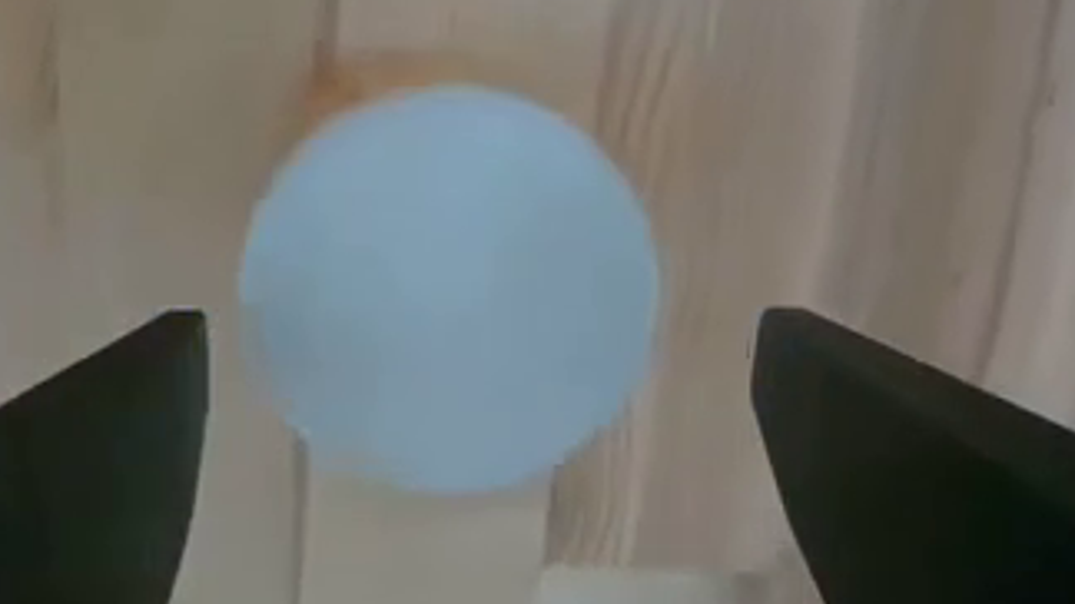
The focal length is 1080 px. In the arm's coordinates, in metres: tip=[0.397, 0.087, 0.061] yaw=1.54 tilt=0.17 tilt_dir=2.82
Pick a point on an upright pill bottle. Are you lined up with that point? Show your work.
Upright pill bottle: pixel (449, 283)
Spot straight below the gripper: (479, 327)
Gap right in the picture ≈ -0.003 m
Gap up in the picture ≈ 0.005 m
Picture right, in the arm's axes = (cos(yaw), sin(yaw)) = (cos(1.54), sin(1.54)) = (0.031, 1.000)
Picture up, in the arm's axes = (-sin(yaw), cos(yaw)) = (-1.000, 0.031)
Move = gap right · picture right + gap up · picture up = -0.003 · (0.031, 1.000) + 0.005 · (-1.000, 0.031) = (-0.005, -0.003) m
Target = tip + move = (0.397, 0.087) + (-0.005, -0.003) = (0.392, 0.084) m
Distance to move = √((-0.005)² + (-0.003)²) = 0.006 m
Lined up (within 0.02 m)? 0.006 < 0.02, so yes
